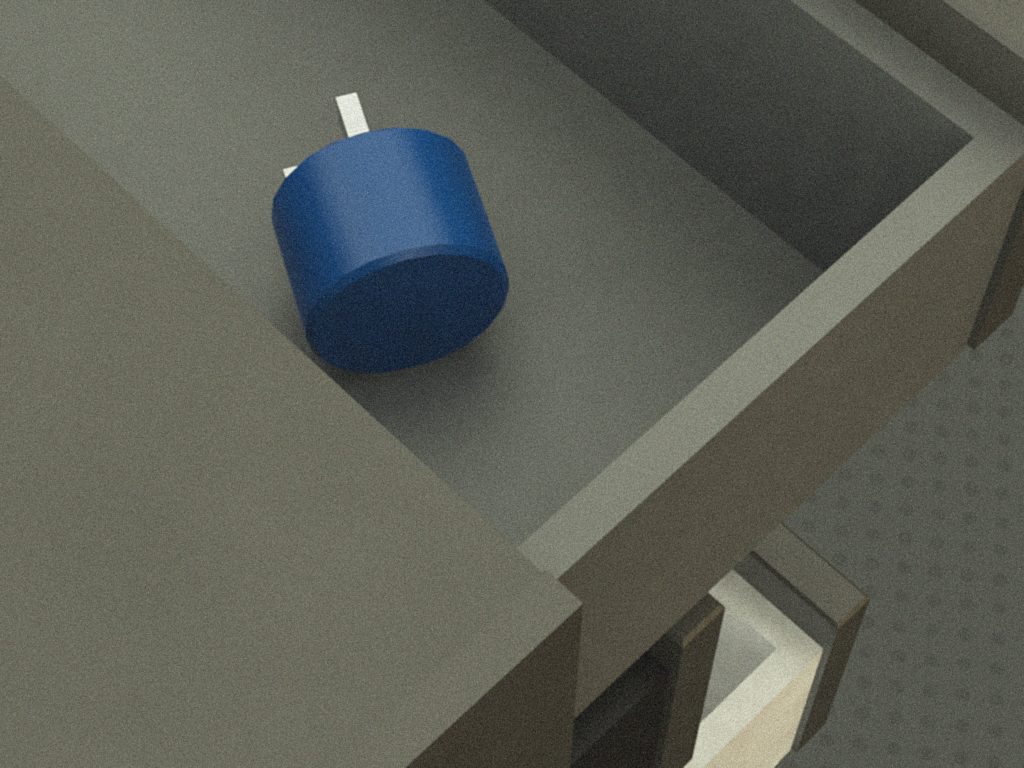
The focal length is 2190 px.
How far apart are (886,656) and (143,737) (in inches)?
22.35

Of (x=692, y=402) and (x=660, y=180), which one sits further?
(x=660, y=180)

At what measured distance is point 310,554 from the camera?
308 millimetres

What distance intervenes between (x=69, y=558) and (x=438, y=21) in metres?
0.201

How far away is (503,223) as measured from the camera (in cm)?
44.8

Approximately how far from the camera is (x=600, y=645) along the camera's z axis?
379 mm

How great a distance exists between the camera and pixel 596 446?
0.423 meters

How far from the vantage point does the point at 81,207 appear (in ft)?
1.107

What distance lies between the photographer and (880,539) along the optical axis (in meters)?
0.851

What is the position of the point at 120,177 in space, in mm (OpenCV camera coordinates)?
(-81, -43, 453)

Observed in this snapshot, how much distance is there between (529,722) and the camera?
32.5cm

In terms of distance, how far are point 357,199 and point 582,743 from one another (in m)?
0.113

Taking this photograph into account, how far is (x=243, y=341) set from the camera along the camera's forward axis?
0.326m

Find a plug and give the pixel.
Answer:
(387, 247)

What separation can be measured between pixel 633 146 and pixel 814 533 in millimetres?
419

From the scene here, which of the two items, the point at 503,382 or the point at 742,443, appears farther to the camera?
the point at 503,382

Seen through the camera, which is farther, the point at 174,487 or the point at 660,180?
the point at 660,180

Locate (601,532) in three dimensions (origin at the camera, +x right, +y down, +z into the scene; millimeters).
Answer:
(14, 23, 338)
